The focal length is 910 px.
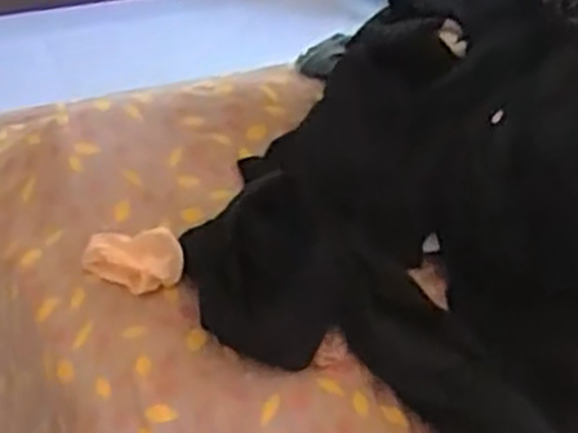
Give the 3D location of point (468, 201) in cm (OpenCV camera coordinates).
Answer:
(17.2, -1.3, 94.0)

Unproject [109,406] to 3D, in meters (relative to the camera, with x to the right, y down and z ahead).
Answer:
(-0.155, 0.165, 0.767)

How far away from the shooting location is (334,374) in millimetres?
819

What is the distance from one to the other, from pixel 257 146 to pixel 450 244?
0.239 meters

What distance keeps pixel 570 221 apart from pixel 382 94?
0.243m

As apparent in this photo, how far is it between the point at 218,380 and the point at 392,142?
1.107ft

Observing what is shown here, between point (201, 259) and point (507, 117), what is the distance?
0.335 metres

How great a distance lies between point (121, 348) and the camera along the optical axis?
812mm

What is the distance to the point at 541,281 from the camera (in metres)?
0.891

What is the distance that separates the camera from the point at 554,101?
944 mm

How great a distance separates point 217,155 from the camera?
101.1cm

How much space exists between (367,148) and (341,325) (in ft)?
0.679

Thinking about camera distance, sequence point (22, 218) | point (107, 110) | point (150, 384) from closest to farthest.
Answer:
point (150, 384) < point (22, 218) < point (107, 110)

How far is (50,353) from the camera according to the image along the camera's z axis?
0.846 meters

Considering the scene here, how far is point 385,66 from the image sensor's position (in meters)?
1.054

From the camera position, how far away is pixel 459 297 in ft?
2.968

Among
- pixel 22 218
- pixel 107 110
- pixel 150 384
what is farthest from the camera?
pixel 107 110

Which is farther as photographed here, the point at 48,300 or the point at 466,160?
the point at 466,160

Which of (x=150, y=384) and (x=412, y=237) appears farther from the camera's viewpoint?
(x=412, y=237)

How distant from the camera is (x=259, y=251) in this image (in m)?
0.911

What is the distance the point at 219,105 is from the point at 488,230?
318 mm

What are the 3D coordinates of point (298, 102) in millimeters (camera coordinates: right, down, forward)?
(8, -129, 1063)

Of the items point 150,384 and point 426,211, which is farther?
point 426,211
